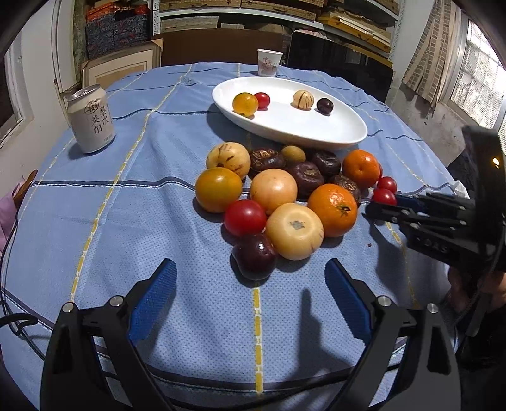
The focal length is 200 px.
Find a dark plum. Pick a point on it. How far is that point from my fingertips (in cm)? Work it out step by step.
Where the fingertips would meet: at (249, 259), depth ~ 13.1 cm
Dark plum: at (255, 256), depth ~ 12.4 cm
Forward = object depth - fingertip depth = 12.4 - 13.1 = -0.7 cm
Right of the fingertips ~ 0.3 cm
Down from the fingertips ~ -0.4 cm
Straight-line distance = sqrt(forward**2 + right**2 + down**2) = sqrt((-0.7)**2 + 0.3**2 + (-0.4)**2) = 0.9 cm
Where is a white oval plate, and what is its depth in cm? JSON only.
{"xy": [316, 133], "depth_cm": 26.7}
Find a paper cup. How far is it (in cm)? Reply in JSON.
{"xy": [269, 62], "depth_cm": 43.1}
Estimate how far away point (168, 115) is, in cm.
27.0
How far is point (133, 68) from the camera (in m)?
0.87
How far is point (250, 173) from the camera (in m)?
0.20
